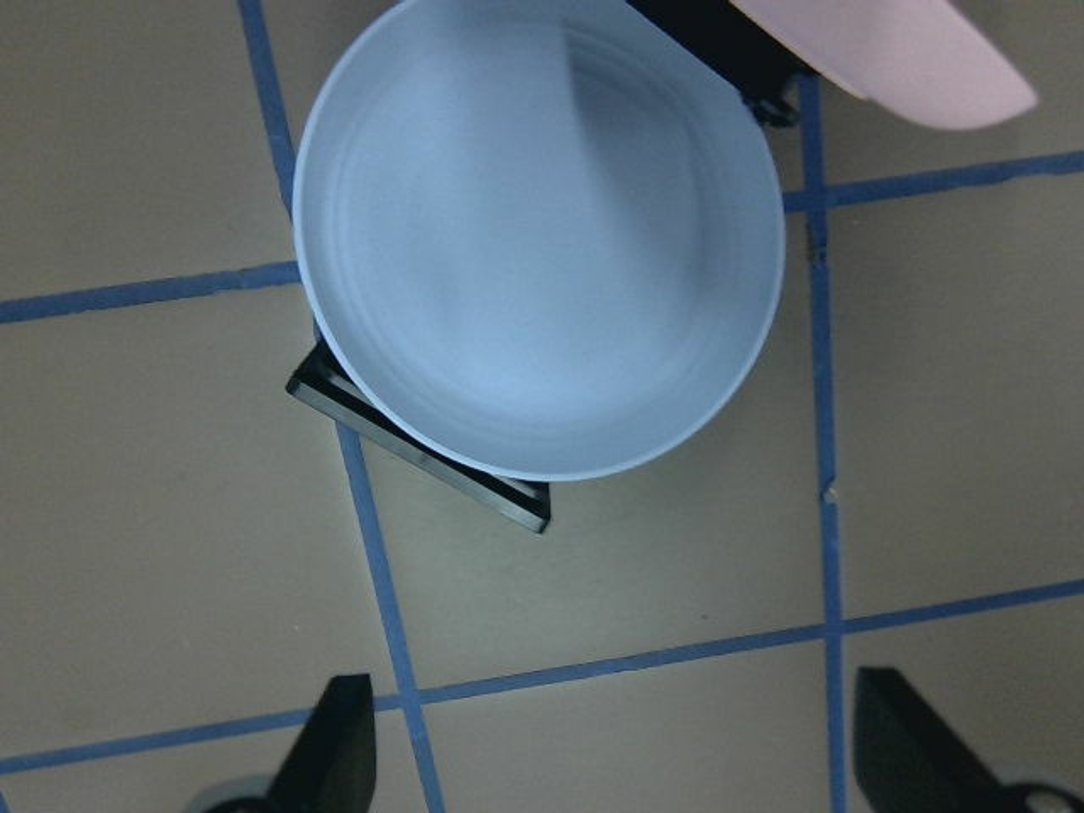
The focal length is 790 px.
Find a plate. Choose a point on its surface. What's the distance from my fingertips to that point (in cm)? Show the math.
Where the fingertips would meet: pixel (607, 691), depth ≈ 16.0 cm
Plate: pixel (539, 204), depth ≈ 35.0 cm
Forward = object depth − fingertip depth = 35.0 − 16.0 = 19.0 cm
Right of the fingertips ≈ -1.6 cm
Down from the fingertips ≈ -14.9 cm
Straight-line distance = √(forward² + right² + down²) = √(19.0² + (-1.6)² + (-14.9)²) = 24.2 cm
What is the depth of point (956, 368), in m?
0.409
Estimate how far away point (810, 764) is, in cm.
47.7
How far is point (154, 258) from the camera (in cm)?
35.6
